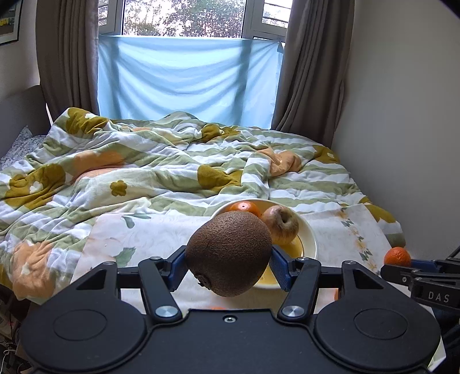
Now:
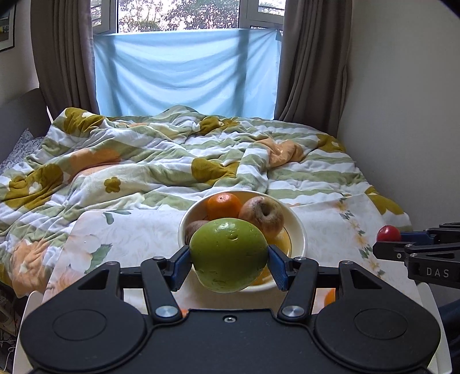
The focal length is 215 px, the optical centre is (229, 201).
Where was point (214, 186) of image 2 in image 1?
[220, 193]
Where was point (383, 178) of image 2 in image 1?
[376, 189]
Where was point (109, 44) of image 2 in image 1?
[113, 46]
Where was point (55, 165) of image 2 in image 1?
[57, 166]
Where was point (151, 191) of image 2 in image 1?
[157, 196]
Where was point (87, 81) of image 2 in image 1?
[89, 81]
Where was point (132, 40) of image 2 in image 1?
[136, 43]
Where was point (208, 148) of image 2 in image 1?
[210, 155]
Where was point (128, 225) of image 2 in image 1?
[149, 229]
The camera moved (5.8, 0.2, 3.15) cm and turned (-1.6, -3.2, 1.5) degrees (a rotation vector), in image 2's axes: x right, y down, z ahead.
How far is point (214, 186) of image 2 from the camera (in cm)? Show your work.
In image 1: (220, 193)
Lens distortion: small
Without the rotation = (220, 193) rotated by (1.6, 3.2, -1.5) degrees = (232, 187)
Shift in x = 232 - 214 = 18 px
Pixels from centre = 232 - 229 = 3 px
Depth = (focal length * move right - pixels from centre * move ahead) / shift = (215 * 5.8 - 3 * 3.15) / 18 = (1247 - 9.45) / 18 = 1237.55 / 18 = 68.8 cm
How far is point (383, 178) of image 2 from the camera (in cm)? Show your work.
In image 1: (376, 189)
Lens distortion: too large to triangulate
Estimated depth: about 87.0 cm
